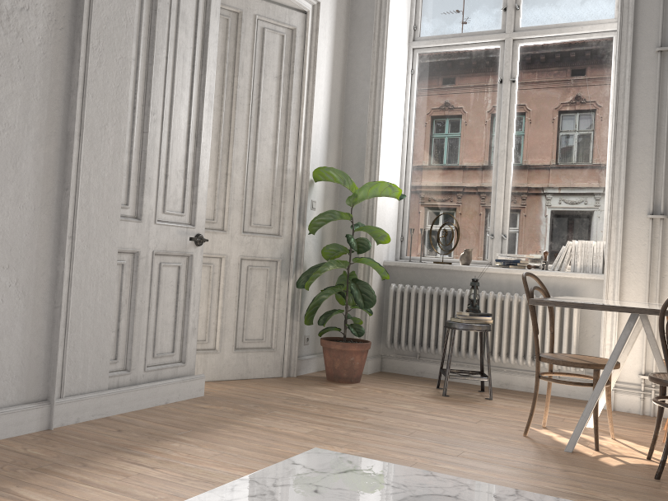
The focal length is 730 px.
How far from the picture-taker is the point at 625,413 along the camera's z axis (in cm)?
509

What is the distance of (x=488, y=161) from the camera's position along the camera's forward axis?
6.17m

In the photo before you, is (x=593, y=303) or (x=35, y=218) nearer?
(x=35, y=218)

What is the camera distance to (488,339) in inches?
224

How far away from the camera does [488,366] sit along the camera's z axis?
207 inches

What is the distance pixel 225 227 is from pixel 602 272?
111 inches

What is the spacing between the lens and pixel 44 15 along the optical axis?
341 cm

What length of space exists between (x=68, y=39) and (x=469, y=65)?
12.2 feet

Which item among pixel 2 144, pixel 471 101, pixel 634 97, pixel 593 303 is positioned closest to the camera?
pixel 2 144

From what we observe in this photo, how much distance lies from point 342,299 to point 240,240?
3.44ft

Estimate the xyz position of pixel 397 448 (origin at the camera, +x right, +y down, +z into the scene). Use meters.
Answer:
(0.31, 0.98, 3.66)

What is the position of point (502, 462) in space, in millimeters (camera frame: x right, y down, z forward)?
(801, 1012, 3536)

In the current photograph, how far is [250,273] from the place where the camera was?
538 cm

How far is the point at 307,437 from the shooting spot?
374 cm

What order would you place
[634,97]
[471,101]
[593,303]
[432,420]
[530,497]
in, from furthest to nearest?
[471,101] > [634,97] > [432,420] > [593,303] > [530,497]

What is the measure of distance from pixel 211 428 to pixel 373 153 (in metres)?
3.04

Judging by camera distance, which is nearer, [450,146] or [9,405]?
[9,405]

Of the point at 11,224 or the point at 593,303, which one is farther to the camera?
the point at 593,303

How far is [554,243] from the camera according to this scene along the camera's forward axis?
19.4 feet

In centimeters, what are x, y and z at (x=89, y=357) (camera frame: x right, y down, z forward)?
(-128, 56, 378)

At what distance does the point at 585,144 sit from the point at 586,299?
6.31ft

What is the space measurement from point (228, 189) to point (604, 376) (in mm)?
2798

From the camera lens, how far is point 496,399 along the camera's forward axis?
528 centimetres
